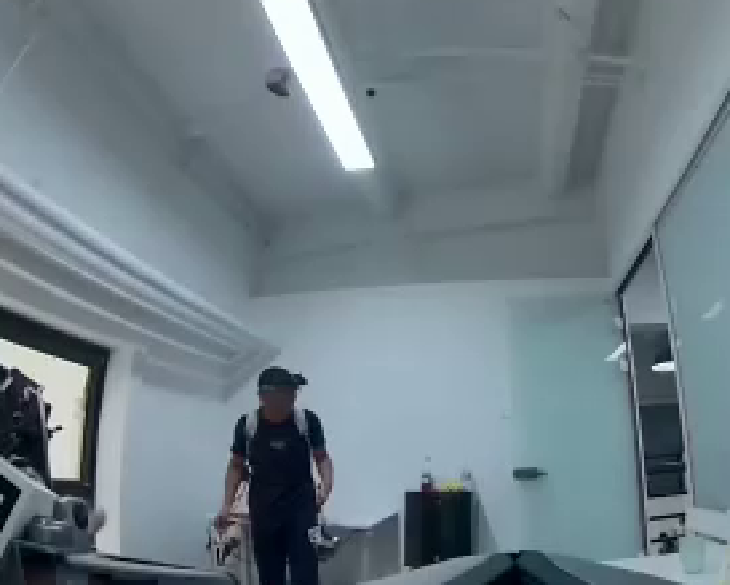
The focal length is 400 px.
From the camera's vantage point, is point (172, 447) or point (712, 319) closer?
point (712, 319)

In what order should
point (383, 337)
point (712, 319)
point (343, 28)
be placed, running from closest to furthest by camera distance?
point (712, 319) < point (343, 28) < point (383, 337)

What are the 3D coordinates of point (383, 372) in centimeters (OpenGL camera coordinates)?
(12.8, -61.0, -311.6)

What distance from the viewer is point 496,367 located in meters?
2.83

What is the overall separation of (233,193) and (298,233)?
0.67 metres

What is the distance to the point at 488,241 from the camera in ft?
10.82

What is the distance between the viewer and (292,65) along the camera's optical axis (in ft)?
6.66

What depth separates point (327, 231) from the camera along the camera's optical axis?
386.5cm

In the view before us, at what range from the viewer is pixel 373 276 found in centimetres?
351.1

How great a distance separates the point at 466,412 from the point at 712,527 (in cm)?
188.8

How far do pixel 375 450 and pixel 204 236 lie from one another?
7.120 feet

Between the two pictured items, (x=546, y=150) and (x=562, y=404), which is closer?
(x=562, y=404)

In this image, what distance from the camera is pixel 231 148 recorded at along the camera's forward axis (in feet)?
10.97

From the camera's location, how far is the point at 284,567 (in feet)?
6.95

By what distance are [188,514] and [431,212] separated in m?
3.13

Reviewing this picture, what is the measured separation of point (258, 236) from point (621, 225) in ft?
10.49

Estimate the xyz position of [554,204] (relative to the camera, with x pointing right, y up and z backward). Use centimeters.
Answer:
(159.9, 82.5, -325.5)

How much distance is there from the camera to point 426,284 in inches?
129.37

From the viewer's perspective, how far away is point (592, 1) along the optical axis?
69.88 inches

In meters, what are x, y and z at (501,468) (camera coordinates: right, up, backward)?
(0.898, -1.244, -2.540)

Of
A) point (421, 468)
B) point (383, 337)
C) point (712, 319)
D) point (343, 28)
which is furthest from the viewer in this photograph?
point (383, 337)

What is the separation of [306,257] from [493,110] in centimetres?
201.8

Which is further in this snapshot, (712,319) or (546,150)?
(546,150)
